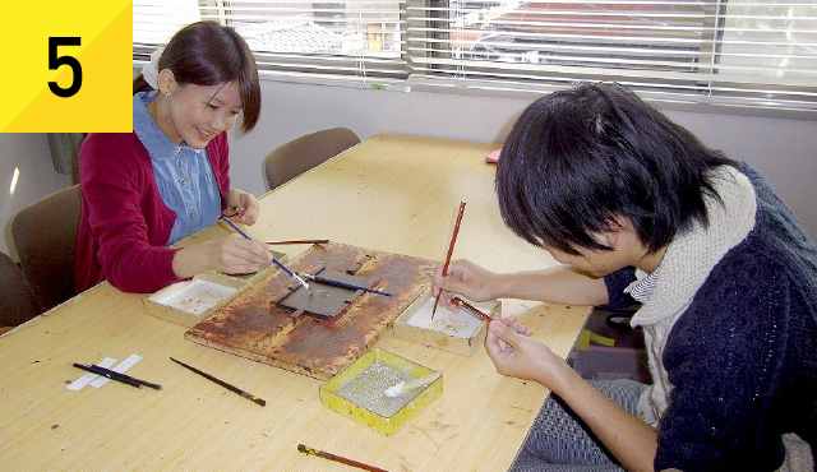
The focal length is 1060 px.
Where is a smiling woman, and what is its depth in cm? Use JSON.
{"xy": [170, 170], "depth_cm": 224.5}
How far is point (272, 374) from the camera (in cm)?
177.2
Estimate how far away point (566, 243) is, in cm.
156.9
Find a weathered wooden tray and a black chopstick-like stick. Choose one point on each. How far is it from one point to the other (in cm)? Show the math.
Weathered wooden tray: pixel (308, 332), depth ≈ 184.0 cm
Black chopstick-like stick: pixel (224, 384), depth ≈ 174.5 cm
Difference across the image ≈ 15.1 cm
Depth difference = 184.0 - 174.5 = 9.5 cm
Straight-line distance = √(difference across the image² + depth difference²) = √(15.1² + 9.5²) = 17.8 cm
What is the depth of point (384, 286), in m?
1.973
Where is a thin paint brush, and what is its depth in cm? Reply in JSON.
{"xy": [449, 251], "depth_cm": 192.1}
